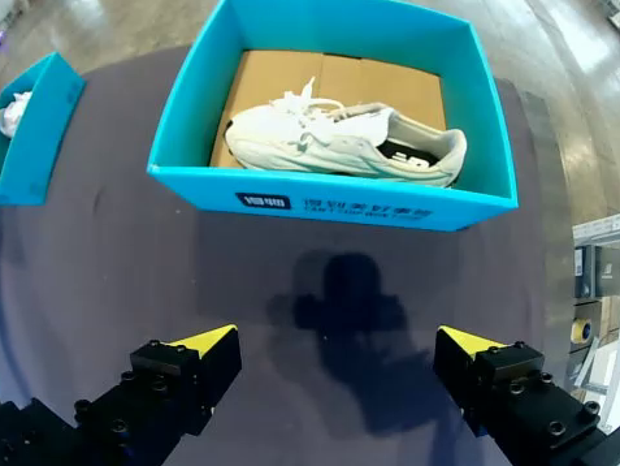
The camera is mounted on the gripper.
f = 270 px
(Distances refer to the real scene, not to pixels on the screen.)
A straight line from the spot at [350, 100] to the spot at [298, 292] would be 291 mm long.
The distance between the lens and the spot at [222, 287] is 345 mm.
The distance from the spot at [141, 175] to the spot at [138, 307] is 202 mm.
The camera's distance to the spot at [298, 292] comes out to 344 mm.
